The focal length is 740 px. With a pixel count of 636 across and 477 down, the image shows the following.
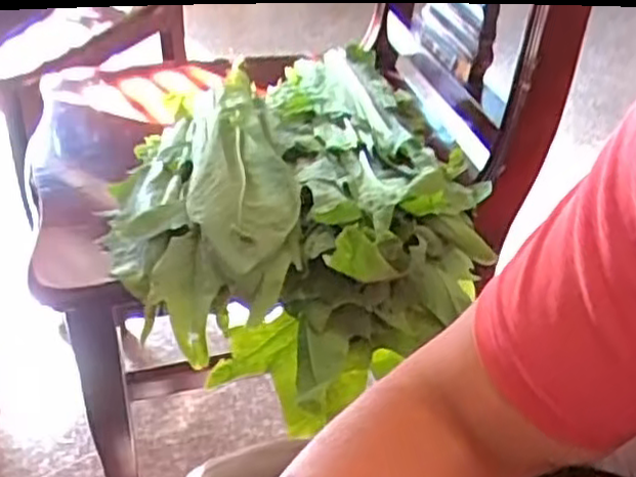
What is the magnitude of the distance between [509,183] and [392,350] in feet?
0.61

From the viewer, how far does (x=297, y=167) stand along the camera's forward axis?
0.61 meters

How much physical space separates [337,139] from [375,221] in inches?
5.53

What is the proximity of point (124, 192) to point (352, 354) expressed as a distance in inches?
9.85

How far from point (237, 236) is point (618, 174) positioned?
32.2 cm

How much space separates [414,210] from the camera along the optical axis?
541 millimetres

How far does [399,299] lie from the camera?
0.56 meters

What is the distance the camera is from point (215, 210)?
566 mm

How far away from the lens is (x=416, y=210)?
0.54 metres

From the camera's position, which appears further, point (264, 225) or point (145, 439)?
point (145, 439)

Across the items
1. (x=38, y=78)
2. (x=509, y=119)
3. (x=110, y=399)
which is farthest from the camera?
(x=38, y=78)

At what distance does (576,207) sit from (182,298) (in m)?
0.33

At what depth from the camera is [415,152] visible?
612 mm

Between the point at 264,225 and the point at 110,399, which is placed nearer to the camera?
the point at 264,225

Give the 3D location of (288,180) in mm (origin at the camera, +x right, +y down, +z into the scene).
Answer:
(-24, -46, 594)

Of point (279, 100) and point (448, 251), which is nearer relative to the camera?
point (448, 251)

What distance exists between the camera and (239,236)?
0.54 m

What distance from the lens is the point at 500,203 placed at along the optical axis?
654mm

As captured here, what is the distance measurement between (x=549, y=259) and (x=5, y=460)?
875 mm

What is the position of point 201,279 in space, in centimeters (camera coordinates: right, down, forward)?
(-8.7, 3.1, 55.3)

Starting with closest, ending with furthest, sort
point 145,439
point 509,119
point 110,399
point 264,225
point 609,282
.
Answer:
1. point 609,282
2. point 264,225
3. point 509,119
4. point 110,399
5. point 145,439

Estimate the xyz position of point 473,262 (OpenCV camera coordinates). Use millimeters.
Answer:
(129, 20, 618)

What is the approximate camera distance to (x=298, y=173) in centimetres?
60.3
